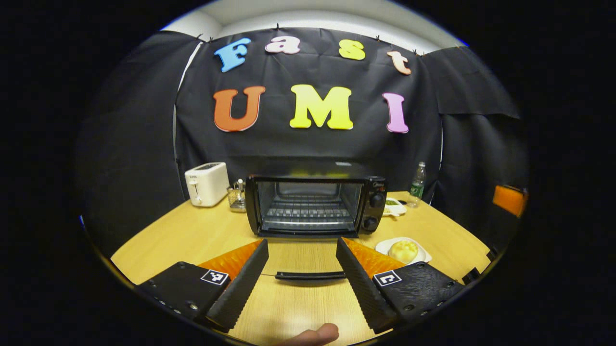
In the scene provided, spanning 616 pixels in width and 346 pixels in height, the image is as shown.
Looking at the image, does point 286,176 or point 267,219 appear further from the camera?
point 267,219

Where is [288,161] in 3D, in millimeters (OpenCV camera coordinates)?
(-84, -92, 753)

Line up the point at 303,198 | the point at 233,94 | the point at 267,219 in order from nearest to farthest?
the point at 267,219
the point at 303,198
the point at 233,94

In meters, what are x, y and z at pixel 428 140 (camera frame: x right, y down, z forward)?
(0.793, -0.275, 0.732)

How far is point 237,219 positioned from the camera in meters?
0.422

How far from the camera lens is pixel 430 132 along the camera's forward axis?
71.9cm

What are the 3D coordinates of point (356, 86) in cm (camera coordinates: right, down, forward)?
(28.0, -57.6, 68.0)

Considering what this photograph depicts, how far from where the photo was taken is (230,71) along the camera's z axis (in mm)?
601

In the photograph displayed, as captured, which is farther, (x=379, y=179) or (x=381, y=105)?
(x=381, y=105)

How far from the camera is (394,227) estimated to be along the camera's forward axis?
1.247ft

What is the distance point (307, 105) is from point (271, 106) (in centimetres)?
18.2

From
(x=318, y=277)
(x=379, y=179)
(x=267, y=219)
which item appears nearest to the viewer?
(x=318, y=277)

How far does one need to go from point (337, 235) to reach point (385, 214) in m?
0.213

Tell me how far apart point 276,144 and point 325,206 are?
45.2 centimetres

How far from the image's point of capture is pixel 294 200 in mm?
479

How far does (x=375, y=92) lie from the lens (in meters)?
0.684

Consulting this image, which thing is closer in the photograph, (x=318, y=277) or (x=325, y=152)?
(x=318, y=277)

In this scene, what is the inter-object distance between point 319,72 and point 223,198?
0.860 m

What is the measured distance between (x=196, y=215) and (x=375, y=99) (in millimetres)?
1039

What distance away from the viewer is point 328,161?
0.766 meters

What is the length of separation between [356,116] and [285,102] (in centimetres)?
37.9

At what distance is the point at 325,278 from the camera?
215 mm

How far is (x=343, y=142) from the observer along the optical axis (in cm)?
74.4
